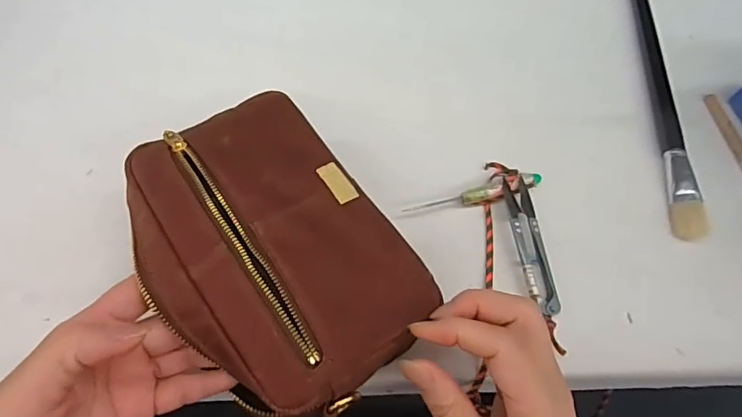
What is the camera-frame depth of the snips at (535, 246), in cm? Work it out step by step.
Edges: (518, 176), (553, 318)
True size across the line of sight ≈ 10.6 cm
Apparent size = √((553 − 518)² + (318 − 176)²) = 146 px
Focal length ≈ 480 px
Depth = focal length × true size ÷ apparent size = 480 × 10.6 ÷ 146 = 34.8 cm
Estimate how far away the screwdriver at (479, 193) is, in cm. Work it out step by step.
Edges: (409, 214), (528, 172)
True size across the line of sight ≈ 9.5 cm
Apparent size = √((528 − 409)² + (214 − 172)²) = 126 px
Depth = focal length × true size ÷ apparent size = 480 × 9.5 ÷ 126 = 36.2 cm
